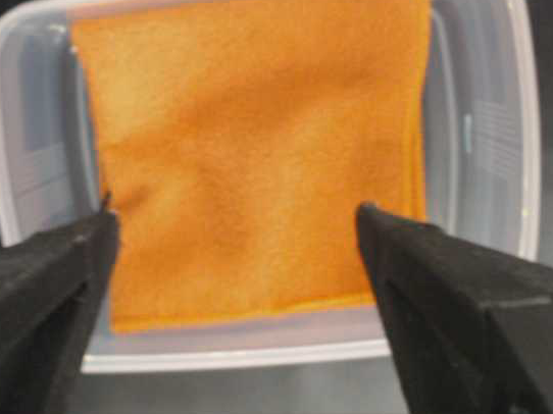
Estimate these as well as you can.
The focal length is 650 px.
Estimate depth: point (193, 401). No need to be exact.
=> 354 millimeters
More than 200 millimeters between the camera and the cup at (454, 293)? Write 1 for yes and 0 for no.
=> no cup in this image
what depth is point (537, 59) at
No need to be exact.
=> 315 millimeters
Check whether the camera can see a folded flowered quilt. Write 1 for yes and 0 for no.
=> 0
